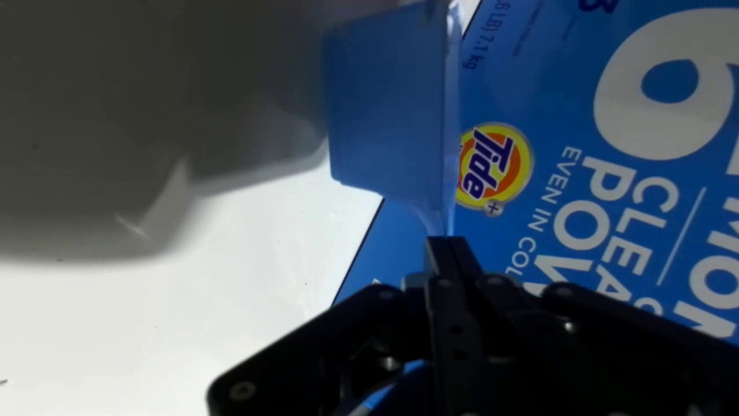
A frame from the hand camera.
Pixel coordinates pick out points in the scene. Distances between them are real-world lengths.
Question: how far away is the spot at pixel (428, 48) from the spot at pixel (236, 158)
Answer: The real-world distance between the spot at pixel (236, 158) and the spot at pixel (428, 48) is approximately 8.1 cm.

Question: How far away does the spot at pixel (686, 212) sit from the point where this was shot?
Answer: The estimated depth of the spot at pixel (686, 212) from the camera is 17.3 cm.

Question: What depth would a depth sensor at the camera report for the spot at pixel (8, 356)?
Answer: The depth at the spot at pixel (8, 356) is 12.5 cm.

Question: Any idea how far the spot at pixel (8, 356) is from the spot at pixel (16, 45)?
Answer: A string stretched from the spot at pixel (8, 356) to the spot at pixel (16, 45) would measure 8.9 cm.

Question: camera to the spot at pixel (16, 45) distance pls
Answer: From the viewpoint of this photo, the spot at pixel (16, 45) is 10.0 cm away.

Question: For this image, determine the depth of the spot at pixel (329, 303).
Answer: The z-distance from the camera to the spot at pixel (329, 303) is 25.1 cm.

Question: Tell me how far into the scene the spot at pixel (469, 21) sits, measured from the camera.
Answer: The distance from the camera to the spot at pixel (469, 21) is 24.5 cm.

